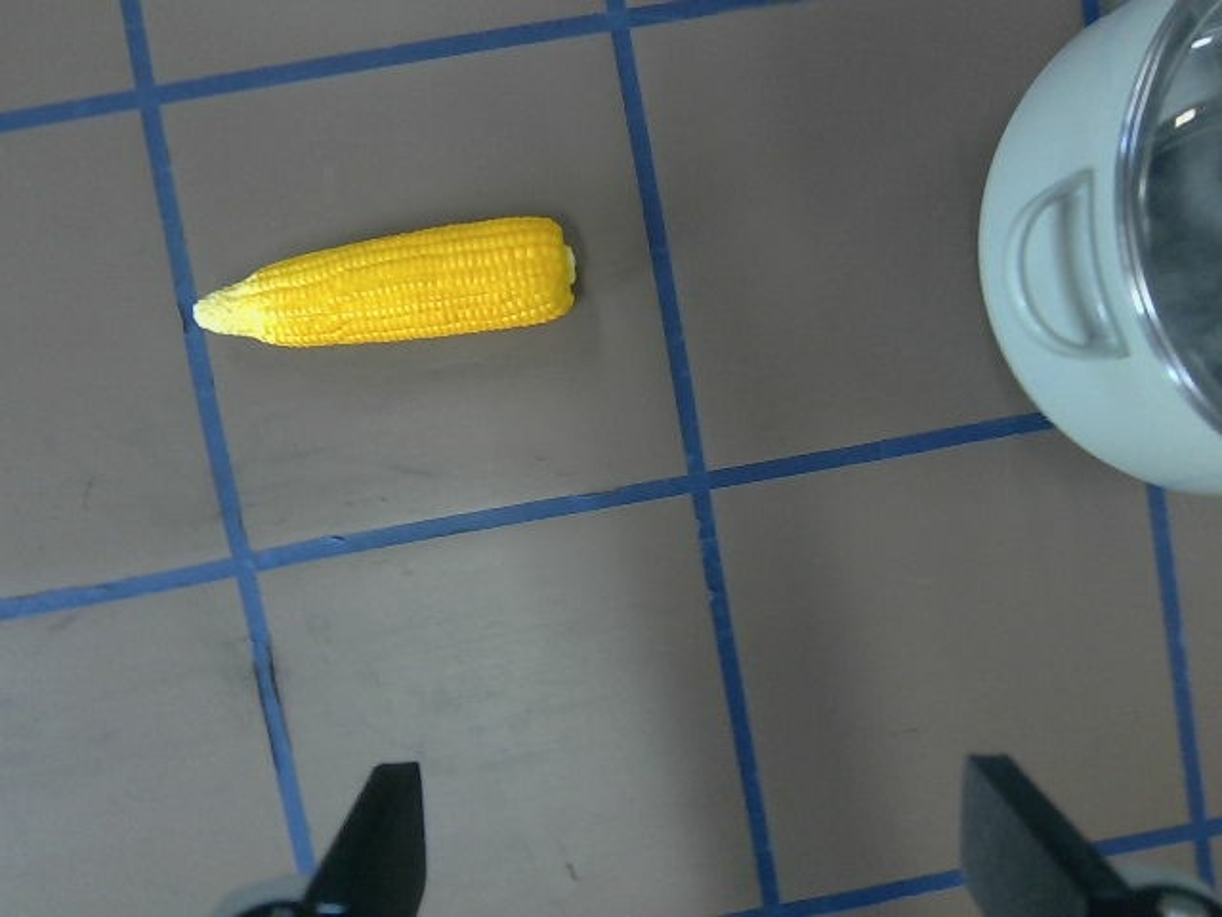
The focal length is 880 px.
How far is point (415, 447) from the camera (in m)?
0.46
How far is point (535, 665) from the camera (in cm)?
46.4
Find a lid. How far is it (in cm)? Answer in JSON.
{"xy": [1169, 190], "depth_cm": 42.2}
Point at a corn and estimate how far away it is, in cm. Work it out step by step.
Pixel: (489, 276)
Endpoints: (195, 314), (573, 264)
Apparent span = sqrt((573 - 195)^2 + (314 - 264)^2) = 381 px
Actual span ≈ 18.3 cm
Distance from the camera = focal length * actual span / apparent span = 880 * 18.3 / 381 = 42.3 cm
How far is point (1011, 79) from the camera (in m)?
0.45
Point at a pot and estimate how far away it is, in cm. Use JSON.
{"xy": [1100, 214], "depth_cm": 33.9}
